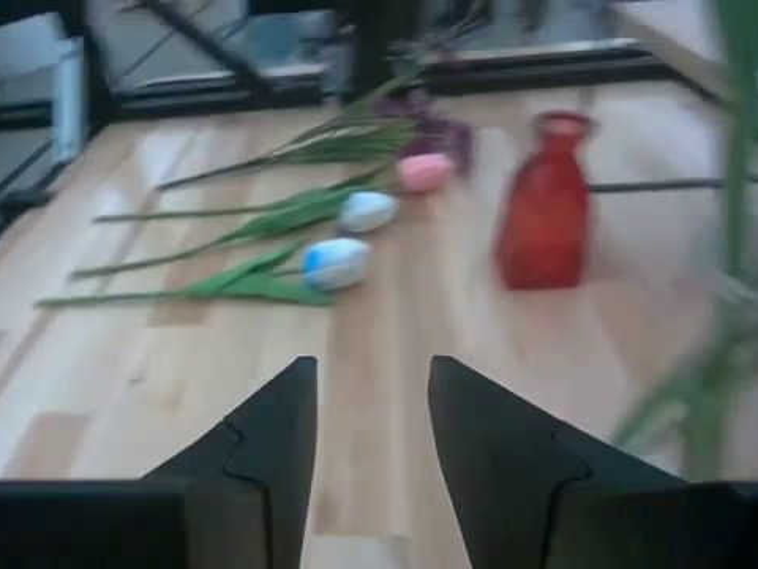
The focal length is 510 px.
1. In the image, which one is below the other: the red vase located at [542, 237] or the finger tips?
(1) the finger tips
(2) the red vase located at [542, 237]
(1) the finger tips
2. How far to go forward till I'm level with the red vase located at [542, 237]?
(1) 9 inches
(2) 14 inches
(1) 9 inches
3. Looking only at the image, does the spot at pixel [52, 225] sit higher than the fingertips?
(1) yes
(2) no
(1) yes
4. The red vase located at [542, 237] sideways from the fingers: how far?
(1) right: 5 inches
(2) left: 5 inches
(1) right: 5 inches
